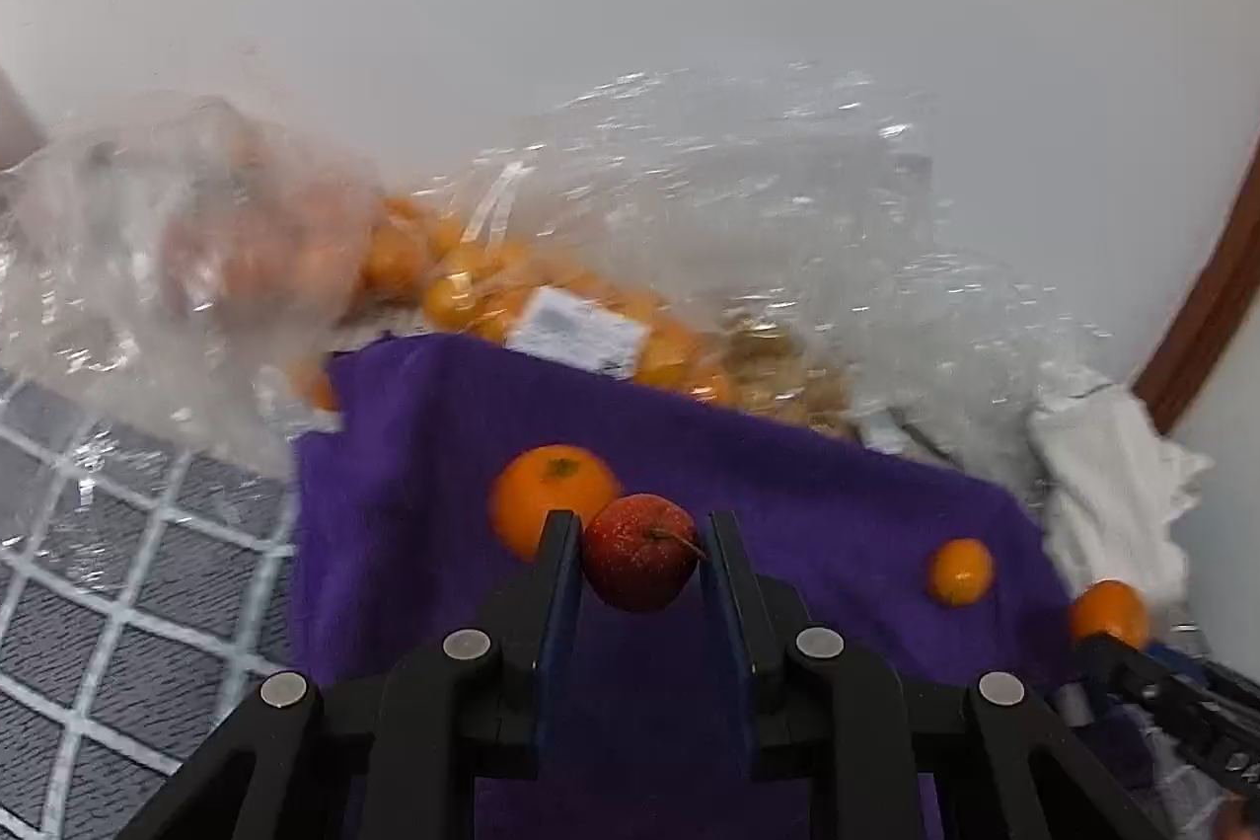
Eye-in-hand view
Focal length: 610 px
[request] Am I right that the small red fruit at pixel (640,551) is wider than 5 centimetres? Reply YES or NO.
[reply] NO
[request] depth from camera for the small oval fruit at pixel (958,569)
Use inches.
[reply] approximately 9.9 inches
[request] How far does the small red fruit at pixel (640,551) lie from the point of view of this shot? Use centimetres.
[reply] approximately 11.2 centimetres
